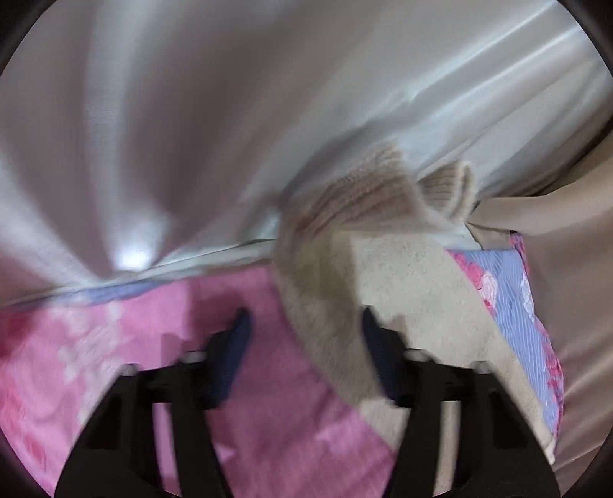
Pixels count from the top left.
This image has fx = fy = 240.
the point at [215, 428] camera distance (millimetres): 86
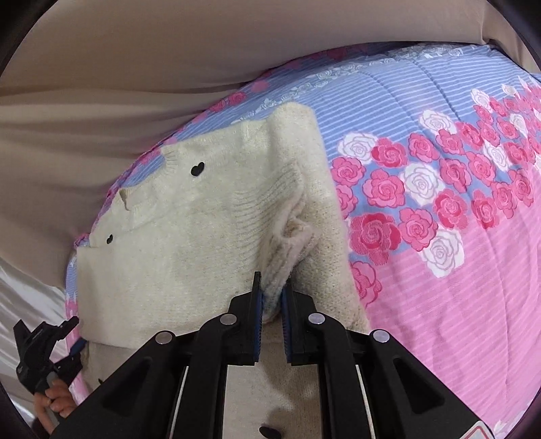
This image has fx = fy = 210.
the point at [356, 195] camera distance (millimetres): 148
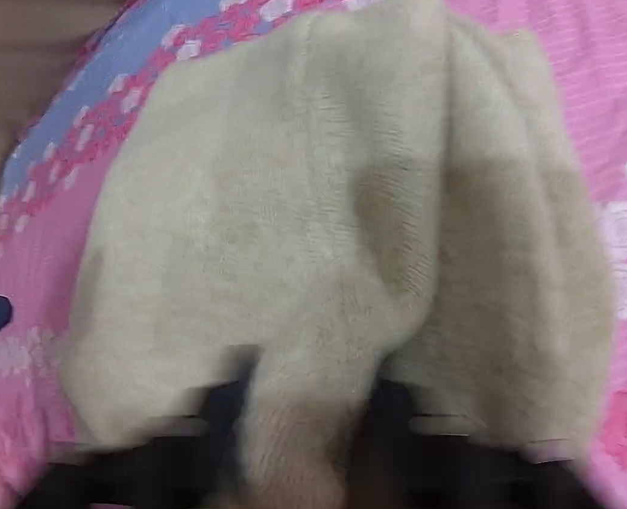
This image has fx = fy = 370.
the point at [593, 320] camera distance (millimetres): 88
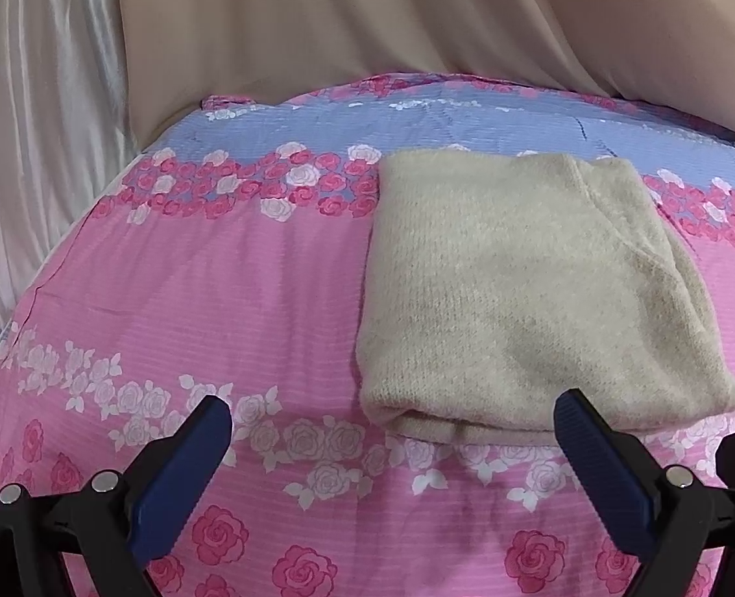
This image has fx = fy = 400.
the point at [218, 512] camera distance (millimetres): 204
